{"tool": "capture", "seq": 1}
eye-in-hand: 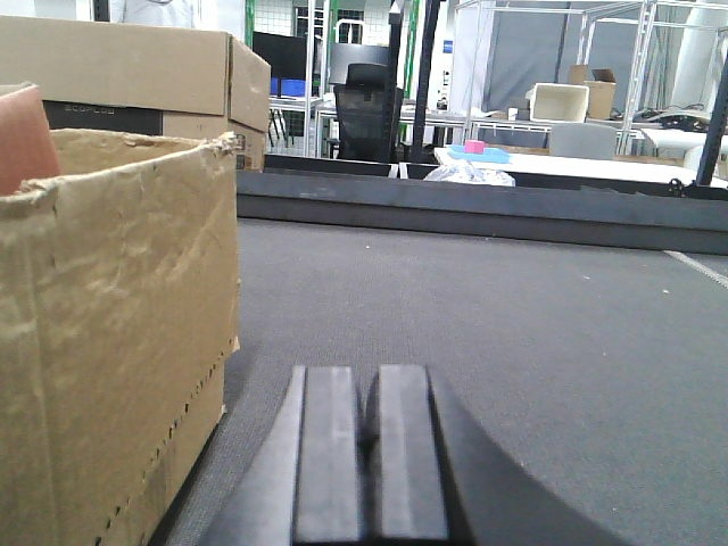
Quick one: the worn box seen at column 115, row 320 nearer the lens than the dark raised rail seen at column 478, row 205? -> Yep
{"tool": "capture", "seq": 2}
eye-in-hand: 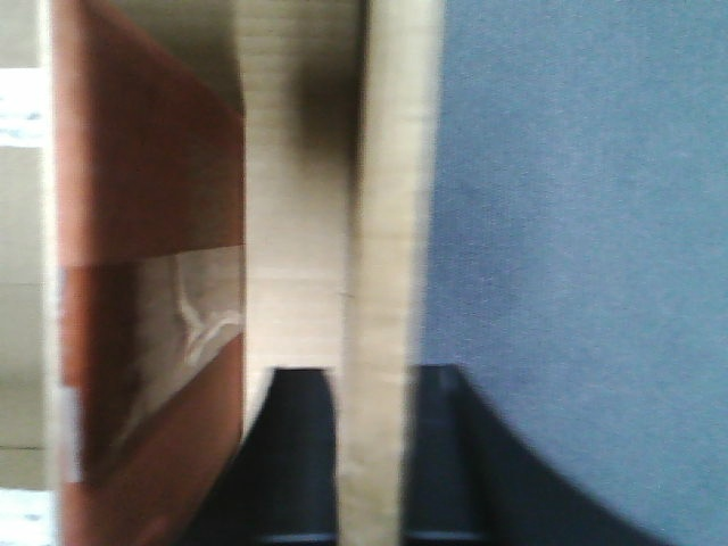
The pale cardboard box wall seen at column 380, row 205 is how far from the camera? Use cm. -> 6.5 cm
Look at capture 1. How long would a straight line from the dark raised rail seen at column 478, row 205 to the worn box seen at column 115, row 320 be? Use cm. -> 84.4 cm
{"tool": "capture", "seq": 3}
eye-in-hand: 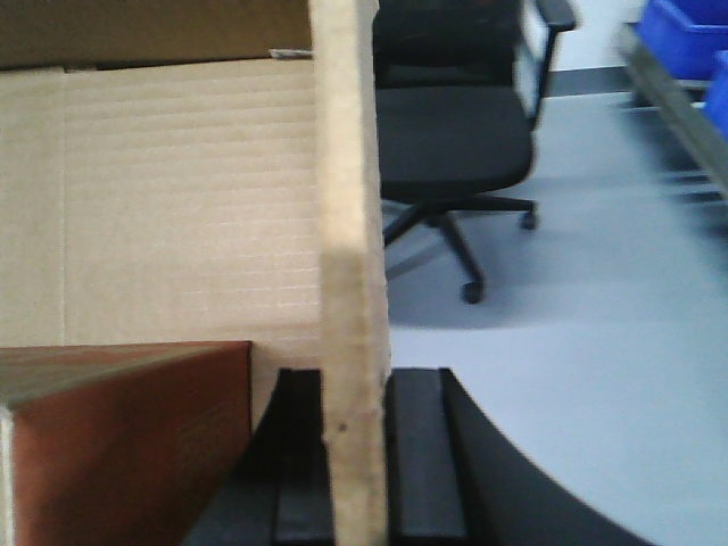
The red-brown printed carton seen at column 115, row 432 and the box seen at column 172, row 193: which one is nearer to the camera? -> The red-brown printed carton
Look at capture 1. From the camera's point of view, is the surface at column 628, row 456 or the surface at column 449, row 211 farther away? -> The surface at column 449, row 211
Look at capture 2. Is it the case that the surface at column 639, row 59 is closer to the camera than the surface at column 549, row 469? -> Nope
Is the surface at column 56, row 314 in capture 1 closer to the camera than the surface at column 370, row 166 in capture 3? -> Nope
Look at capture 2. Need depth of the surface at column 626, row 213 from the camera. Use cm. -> 26.4 cm
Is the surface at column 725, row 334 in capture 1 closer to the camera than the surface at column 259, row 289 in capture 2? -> Nope
